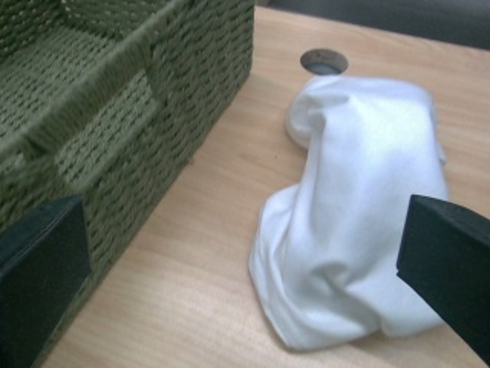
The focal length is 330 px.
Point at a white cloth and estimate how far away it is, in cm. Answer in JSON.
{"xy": [334, 295], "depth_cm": 17.8}
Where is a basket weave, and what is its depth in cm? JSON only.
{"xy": [62, 95], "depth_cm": 15.0}
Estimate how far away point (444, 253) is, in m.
0.076
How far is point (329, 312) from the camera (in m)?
0.181
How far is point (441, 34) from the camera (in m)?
1.405
